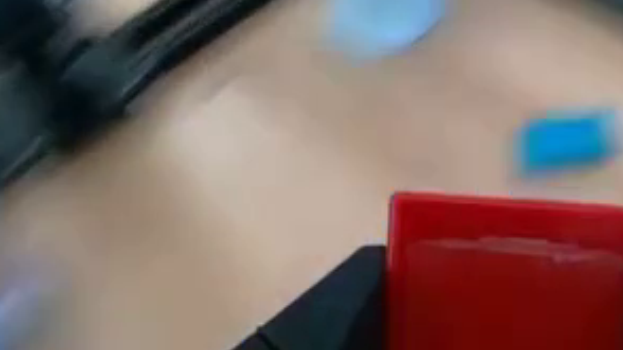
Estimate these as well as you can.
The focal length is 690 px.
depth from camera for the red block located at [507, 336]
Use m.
approximately 0.092 m

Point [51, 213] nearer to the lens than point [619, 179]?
no

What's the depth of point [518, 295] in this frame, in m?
approximately 0.092 m

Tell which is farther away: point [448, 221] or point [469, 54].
point [469, 54]

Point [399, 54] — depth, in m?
approximately 0.576 m

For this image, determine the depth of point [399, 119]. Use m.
approximately 0.534 m

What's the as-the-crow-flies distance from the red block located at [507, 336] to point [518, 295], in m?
approximately 0.006 m

